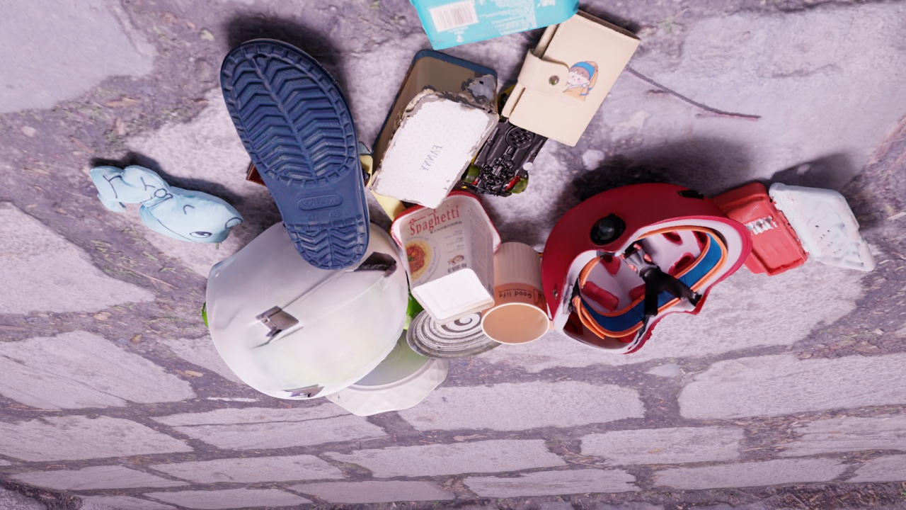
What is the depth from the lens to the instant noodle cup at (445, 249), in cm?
77.2
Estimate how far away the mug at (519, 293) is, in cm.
82.9
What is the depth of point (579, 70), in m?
0.573
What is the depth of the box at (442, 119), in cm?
65.7
